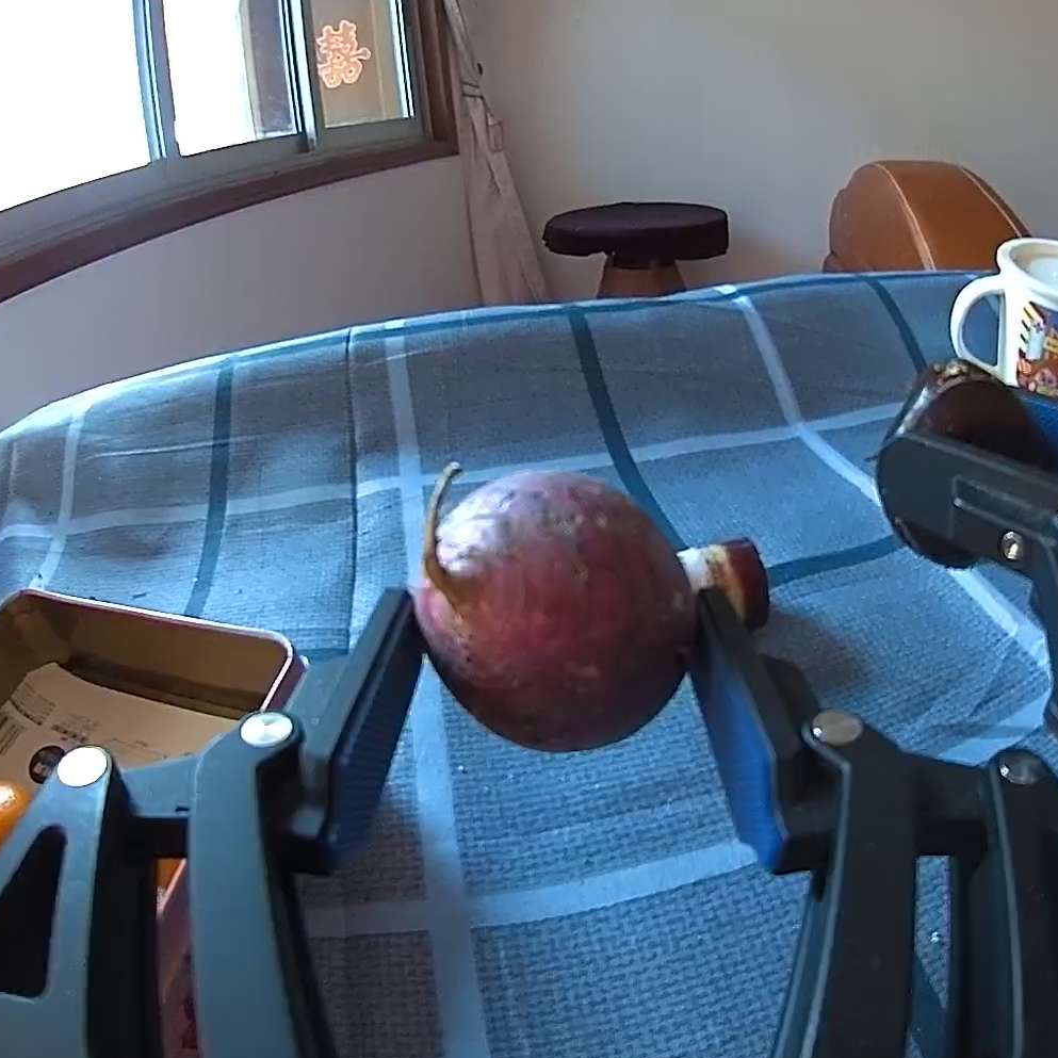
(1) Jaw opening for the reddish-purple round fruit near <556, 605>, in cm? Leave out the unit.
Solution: 4.6
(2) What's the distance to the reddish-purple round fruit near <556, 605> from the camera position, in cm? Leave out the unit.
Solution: 9.3
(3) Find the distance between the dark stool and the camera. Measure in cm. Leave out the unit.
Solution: 190.0
